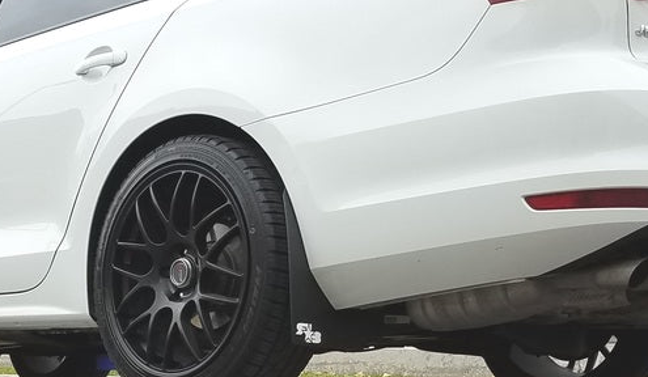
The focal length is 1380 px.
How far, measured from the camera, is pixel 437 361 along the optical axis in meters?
8.63

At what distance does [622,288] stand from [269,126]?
1076 mm

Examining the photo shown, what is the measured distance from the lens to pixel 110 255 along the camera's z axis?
4258 mm

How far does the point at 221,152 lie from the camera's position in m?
4.00

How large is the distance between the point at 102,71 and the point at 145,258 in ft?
2.11

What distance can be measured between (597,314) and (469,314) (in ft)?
1.23

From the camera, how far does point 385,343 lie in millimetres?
4329

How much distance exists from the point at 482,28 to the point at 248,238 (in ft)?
2.91

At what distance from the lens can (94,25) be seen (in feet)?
15.1

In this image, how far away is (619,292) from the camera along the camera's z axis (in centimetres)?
366

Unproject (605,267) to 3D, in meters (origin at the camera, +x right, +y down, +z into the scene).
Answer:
(0.73, 0.21, 3.60)

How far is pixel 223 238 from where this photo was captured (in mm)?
3989

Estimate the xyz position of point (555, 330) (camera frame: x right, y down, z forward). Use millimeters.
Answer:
(727, 447, 4339)

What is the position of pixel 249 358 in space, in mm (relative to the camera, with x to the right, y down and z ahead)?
(-212, 482, 3893)

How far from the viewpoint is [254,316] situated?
385 centimetres

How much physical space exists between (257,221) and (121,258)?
63 centimetres

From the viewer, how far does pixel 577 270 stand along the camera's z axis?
3590 mm

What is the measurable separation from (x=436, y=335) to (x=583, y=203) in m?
1.10
